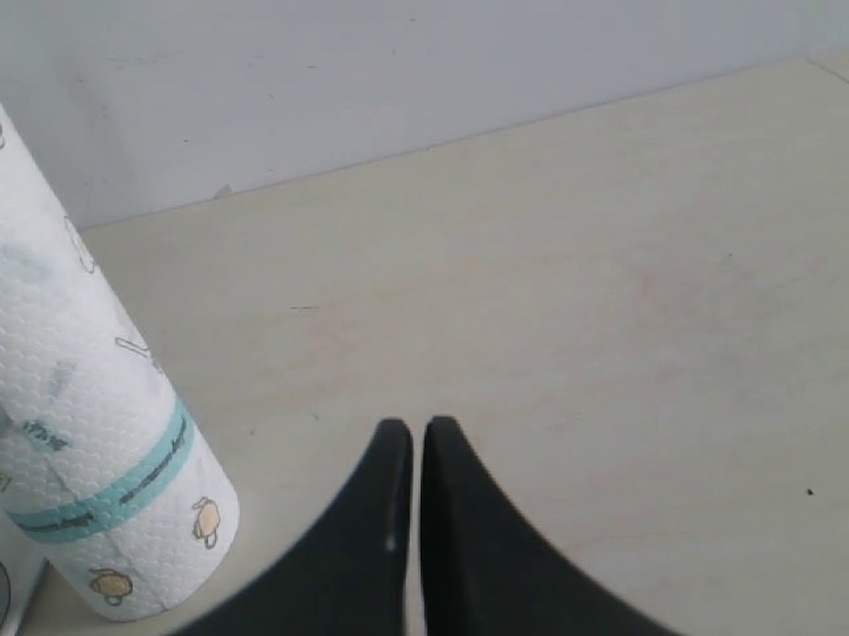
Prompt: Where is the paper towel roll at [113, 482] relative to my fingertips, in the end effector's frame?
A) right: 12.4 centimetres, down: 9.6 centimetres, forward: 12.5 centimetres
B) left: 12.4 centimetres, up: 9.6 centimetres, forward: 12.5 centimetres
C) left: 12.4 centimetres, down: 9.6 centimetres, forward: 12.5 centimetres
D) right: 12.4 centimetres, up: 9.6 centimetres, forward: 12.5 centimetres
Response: C

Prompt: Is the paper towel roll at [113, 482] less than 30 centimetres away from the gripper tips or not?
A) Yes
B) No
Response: A

